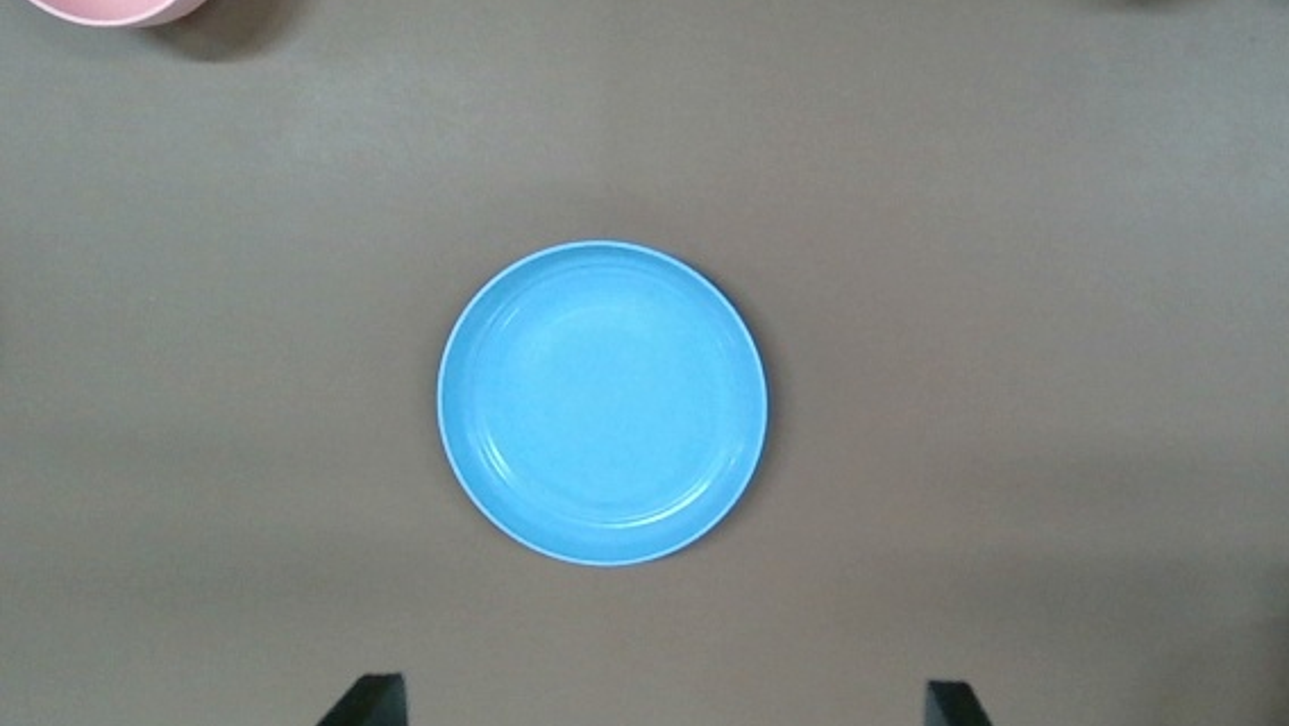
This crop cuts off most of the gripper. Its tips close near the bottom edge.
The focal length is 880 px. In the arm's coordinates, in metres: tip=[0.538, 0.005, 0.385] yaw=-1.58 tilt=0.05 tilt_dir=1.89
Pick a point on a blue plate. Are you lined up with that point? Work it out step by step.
Blue plate: pixel (602, 384)
Where the gripper would land: (735, 397)
Error right in the image ≈ -0.082 m
Error up in the image ≈ 0.008 m
Image right, in the arm's axes = (cos(yaw), sin(yaw)) = (cos(-1.58), sin(-1.58)) = (-0.009, -1.000)
Image up, in the arm's axes = (-sin(yaw), cos(yaw)) = (1.000, -0.009)
Move = error right * image right + error up * image up = -0.082 * (-0.009, -1.000) + 0.008 * (1.000, -0.009) = (0.009, 0.082) m
New position = tip + move = (0.538, 0.005) + (0.009, 0.082) = (0.547, 0.087) m
Length of the move = sqrt(0.009^2 + 0.082^2) = 0.082 m
Lined up (within 0.02 m)? 0.082 >= 0.02, so no
